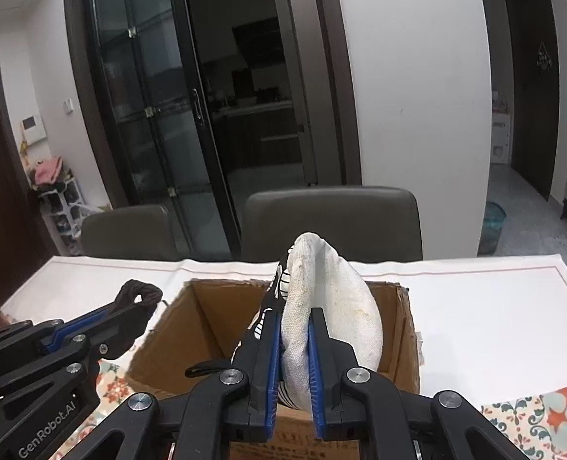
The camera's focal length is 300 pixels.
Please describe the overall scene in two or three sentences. A black gripper with blue details holds a pale fabric item over an open cardboard box on a table. The table has a white covering and a floral pattern visible near the front, and dark chairs stand behind it. In the background, there are dark-framed glass doors, a white wall and an open passage to another area.
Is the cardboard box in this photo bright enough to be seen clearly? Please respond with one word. Yes
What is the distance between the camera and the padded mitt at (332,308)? approx. 13 cm
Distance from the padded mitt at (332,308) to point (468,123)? approx. 122 cm
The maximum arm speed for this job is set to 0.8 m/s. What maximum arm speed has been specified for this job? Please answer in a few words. 0.8 m/s
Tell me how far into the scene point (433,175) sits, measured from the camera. approx. 116 cm
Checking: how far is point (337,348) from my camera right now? approx. 9 cm
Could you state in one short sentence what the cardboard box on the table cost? The price of the box cannot be determined from the photo.
